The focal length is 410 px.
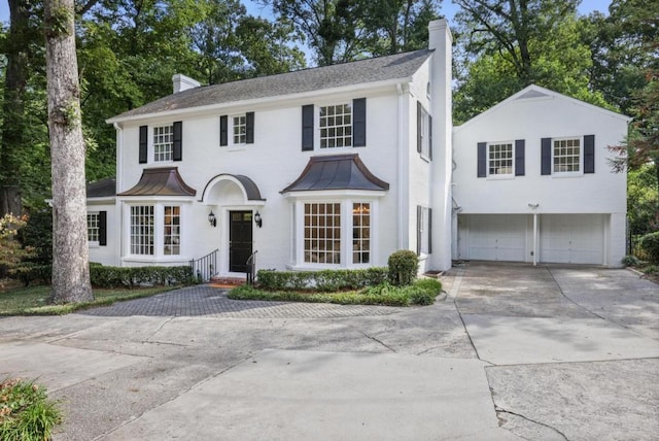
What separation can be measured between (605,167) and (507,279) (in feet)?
21.8

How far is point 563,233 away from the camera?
18000 millimetres

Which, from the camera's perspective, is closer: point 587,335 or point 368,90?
point 587,335

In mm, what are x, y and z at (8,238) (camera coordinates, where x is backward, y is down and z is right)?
(-13227, 579, -10314)

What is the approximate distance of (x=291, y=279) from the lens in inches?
448

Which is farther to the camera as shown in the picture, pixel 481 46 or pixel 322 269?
pixel 481 46

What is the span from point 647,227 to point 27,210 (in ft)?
93.9

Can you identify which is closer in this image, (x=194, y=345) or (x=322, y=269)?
(x=194, y=345)

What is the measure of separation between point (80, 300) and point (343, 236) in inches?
281

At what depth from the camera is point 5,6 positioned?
16328mm

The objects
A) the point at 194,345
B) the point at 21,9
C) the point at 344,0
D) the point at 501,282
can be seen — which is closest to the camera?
the point at 194,345

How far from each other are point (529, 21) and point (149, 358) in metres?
26.4

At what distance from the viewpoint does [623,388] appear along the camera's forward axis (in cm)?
475

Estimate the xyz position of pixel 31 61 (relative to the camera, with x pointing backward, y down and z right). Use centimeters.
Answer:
(-1639, -634, -1188)

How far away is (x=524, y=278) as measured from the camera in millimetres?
13617

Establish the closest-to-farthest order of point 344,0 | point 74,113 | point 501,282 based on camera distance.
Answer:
point 74,113 < point 501,282 < point 344,0

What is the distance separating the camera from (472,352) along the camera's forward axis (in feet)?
20.0

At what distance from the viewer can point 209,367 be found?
5734 mm

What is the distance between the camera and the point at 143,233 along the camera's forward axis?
14578 mm

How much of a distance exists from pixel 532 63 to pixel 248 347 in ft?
87.1

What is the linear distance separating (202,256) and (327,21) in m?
20.4

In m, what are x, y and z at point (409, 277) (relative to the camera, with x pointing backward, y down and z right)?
(-10.84, 1.51, 2.10)

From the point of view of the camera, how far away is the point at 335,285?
36.2ft
